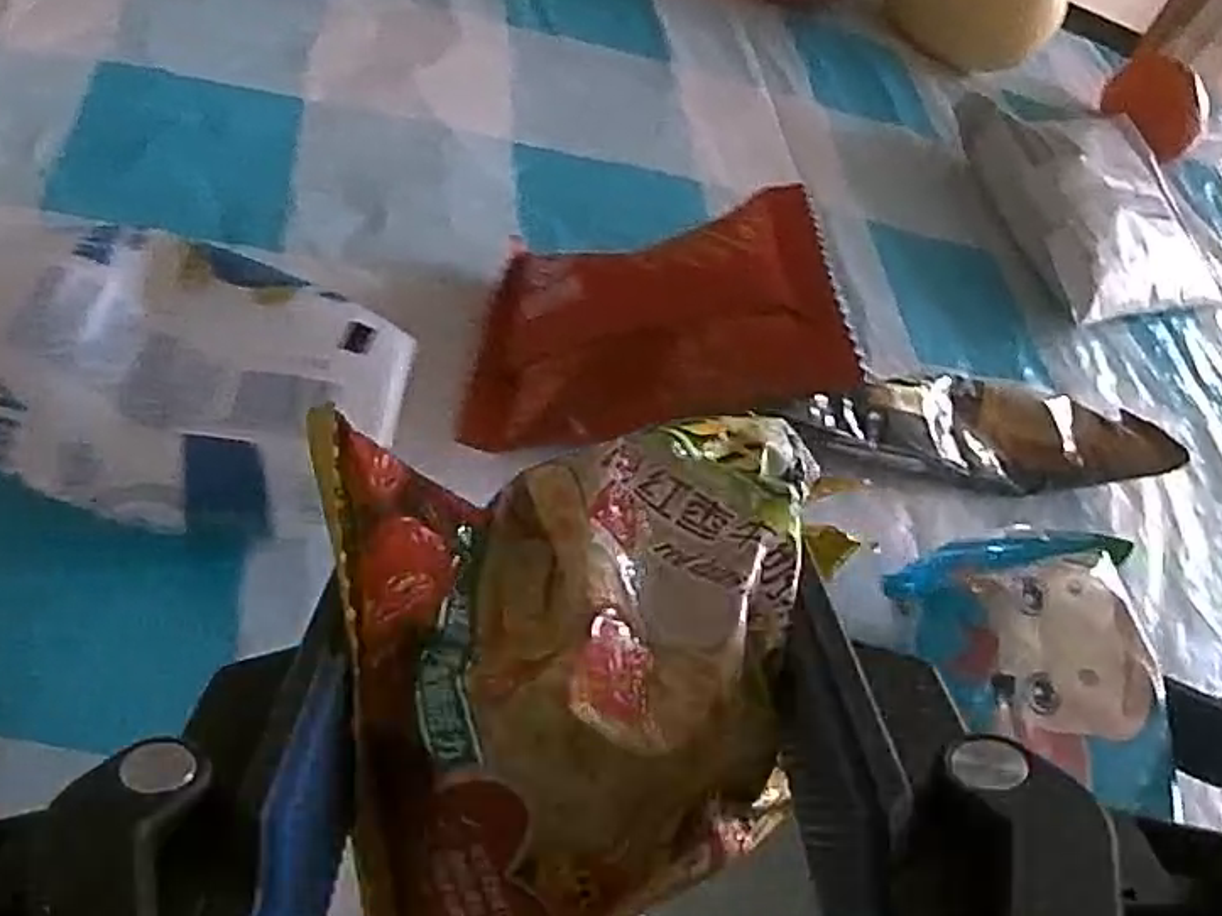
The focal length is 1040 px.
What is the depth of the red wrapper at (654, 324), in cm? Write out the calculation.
True size ~ 7.5 cm
Endpoints: (474, 369), (833, 281)
Size in the image = sqrt((833 - 474)**2 + (369 - 281)**2) = 370 px
Depth = focal length * true size / size in the image = 1040 * 7.5 / 370 = 21.1 cm
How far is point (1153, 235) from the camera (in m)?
0.336
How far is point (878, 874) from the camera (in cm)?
6.9
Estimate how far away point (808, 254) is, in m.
0.206
